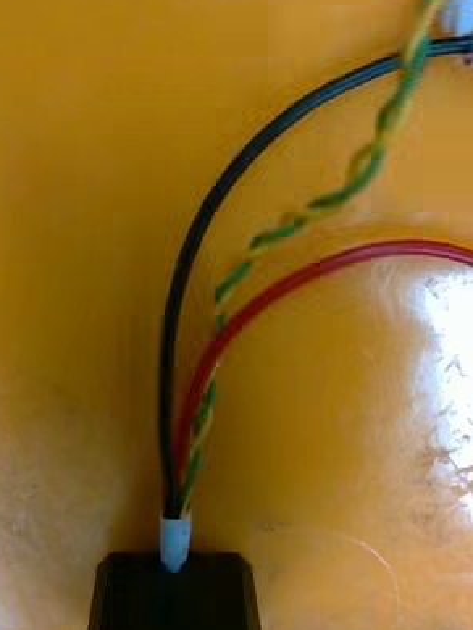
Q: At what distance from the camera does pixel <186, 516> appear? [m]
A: 0.097 m
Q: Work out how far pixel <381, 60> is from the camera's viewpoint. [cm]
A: 7.4 cm
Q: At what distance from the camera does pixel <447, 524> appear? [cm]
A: 10.2 cm
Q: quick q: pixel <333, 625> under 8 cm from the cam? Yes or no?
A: no
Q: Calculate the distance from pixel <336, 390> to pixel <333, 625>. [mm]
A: 43 mm
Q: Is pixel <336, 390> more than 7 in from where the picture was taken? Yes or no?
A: no
